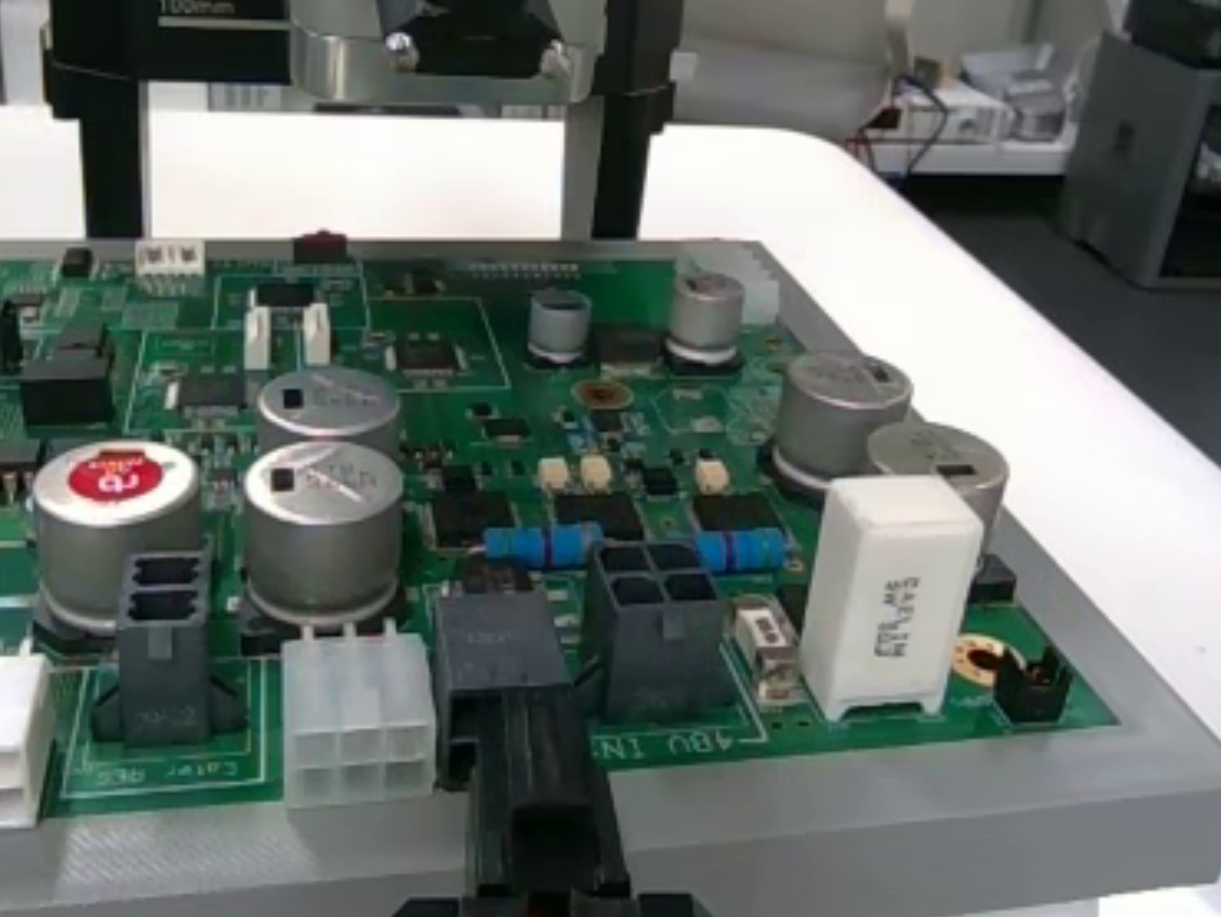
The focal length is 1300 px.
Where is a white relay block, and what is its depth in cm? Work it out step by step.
Position in the image: (889, 588)
Edge pixels: (866, 707), (912, 477)
Apparent size = sqrt((912 - 866)^2 + (707 - 477)^2) = 235 px
Actual size ≈ 2.5 cm
Depth = focal length * actual size / apparent size = 1300 * 2.5 / 235 = 13.8 cm
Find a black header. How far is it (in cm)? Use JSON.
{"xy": [499, 641], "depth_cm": 13.3}
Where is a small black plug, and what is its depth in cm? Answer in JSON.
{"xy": [536, 783], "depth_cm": 11.3}
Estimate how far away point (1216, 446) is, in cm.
207.2
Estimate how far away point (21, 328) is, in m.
0.21
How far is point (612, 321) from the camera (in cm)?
22.8
